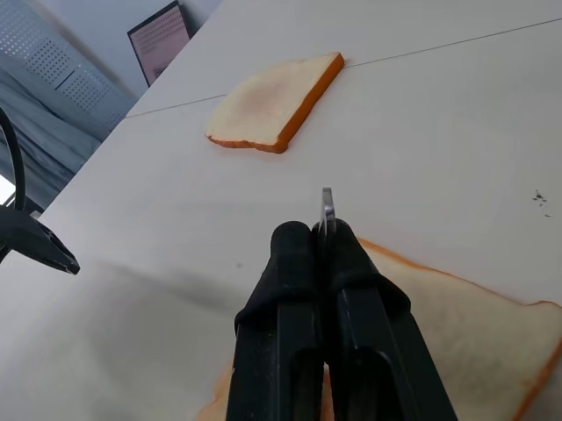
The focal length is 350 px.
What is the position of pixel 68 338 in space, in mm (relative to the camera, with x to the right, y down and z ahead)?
(-173, 106, 287)

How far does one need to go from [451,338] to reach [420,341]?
3.00 inches

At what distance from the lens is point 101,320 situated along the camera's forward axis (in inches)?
10.84

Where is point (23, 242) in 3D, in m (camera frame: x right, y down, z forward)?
(-0.112, 0.014, 0.152)

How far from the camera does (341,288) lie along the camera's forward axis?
0.065m

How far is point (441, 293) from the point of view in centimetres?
13.3

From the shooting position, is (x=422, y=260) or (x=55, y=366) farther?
(x=55, y=366)

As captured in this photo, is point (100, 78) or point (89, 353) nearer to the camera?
point (89, 353)

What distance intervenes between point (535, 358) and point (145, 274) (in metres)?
0.251

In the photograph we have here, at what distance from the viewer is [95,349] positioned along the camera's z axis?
0.258 m

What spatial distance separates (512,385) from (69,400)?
26.5 centimetres

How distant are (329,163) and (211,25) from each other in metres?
0.571

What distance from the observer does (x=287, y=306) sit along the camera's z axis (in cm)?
6.2

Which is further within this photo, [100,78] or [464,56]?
[100,78]

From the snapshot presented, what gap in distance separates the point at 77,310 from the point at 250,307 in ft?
0.997

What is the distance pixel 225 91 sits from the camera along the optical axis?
1.374ft

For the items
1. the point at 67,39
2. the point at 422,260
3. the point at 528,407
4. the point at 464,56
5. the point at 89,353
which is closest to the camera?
the point at 528,407

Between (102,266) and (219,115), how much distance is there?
18.6 centimetres

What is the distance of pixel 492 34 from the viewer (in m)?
0.216

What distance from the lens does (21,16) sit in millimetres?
1108

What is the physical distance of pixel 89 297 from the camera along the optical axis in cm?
30.8

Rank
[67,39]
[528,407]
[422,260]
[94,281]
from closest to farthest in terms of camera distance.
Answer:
[528,407] → [422,260] → [94,281] → [67,39]

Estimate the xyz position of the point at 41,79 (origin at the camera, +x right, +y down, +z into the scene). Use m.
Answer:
(-0.795, -0.449, 1.165)
